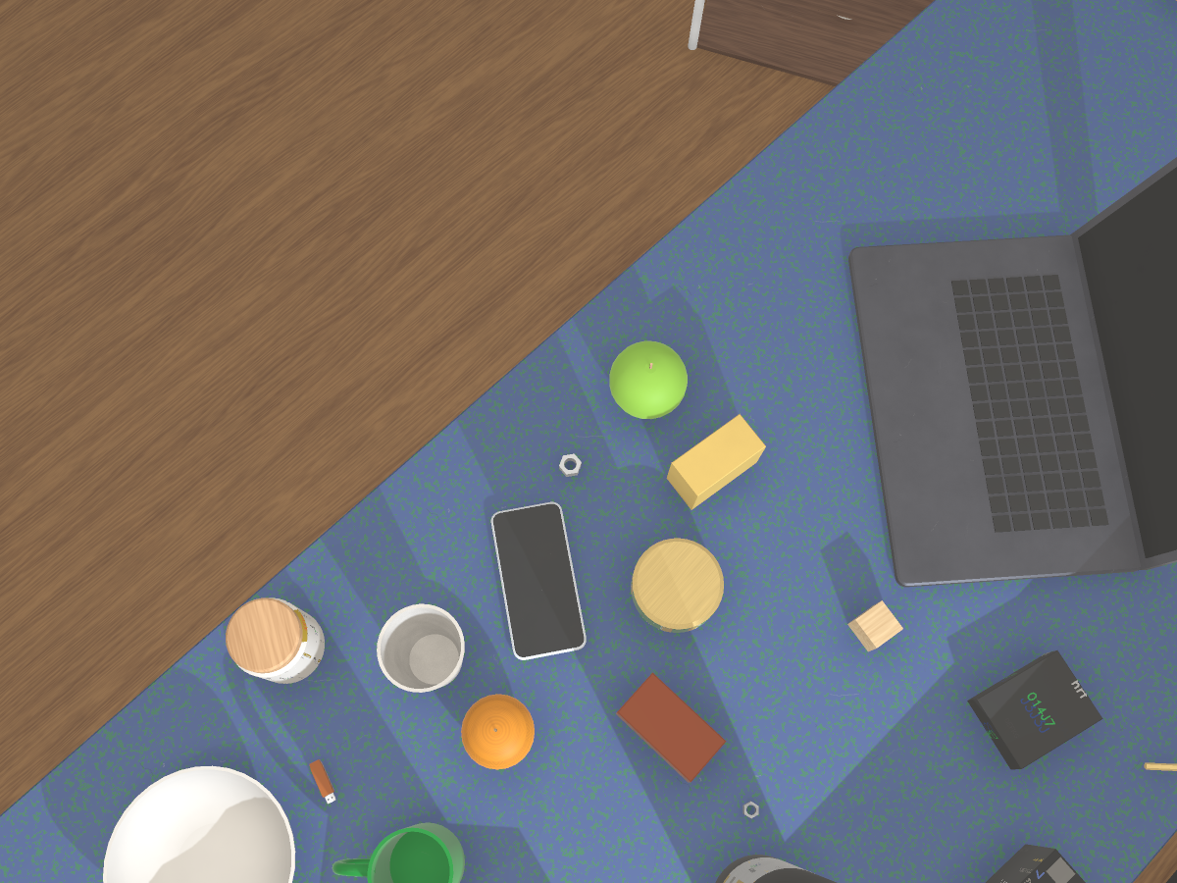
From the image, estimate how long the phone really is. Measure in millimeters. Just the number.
142
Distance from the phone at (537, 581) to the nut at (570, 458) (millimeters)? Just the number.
124
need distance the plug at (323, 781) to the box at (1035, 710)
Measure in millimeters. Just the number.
646
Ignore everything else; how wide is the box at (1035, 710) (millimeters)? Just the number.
95
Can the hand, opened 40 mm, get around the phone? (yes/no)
no
